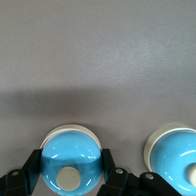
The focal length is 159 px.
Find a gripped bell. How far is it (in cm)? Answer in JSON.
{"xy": [70, 157], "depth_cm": 12.4}
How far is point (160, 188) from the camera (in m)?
0.093
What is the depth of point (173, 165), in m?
0.129
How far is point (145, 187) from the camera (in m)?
0.099
